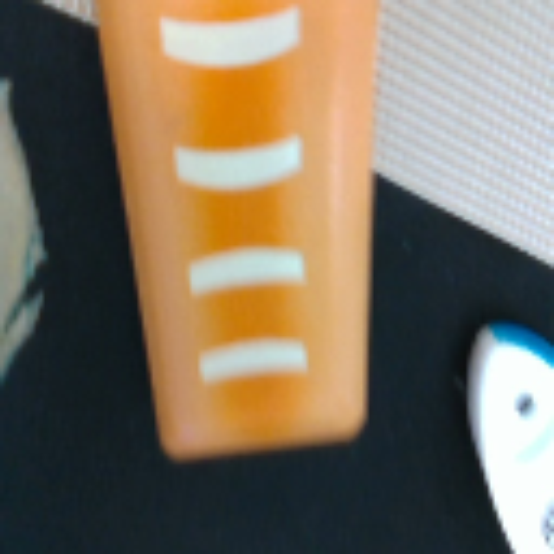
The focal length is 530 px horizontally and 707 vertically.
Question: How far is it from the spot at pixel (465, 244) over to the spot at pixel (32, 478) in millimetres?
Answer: A straight line from the spot at pixel (465, 244) to the spot at pixel (32, 478) would be 131 mm long.

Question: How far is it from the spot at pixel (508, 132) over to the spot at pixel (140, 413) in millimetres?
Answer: A straight line from the spot at pixel (508, 132) to the spot at pixel (140, 413) would be 110 mm long.

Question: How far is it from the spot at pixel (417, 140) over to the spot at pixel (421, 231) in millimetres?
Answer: A straight line from the spot at pixel (417, 140) to the spot at pixel (421, 231) would be 17 mm long.

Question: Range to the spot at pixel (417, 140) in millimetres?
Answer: The camera sees the spot at pixel (417, 140) at a depth of 127 mm.

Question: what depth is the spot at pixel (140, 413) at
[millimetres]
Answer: The spot at pixel (140, 413) sits 149 mm from the camera.

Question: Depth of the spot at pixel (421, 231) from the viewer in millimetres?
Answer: Looking through the camera, the spot at pixel (421, 231) is about 133 mm away.

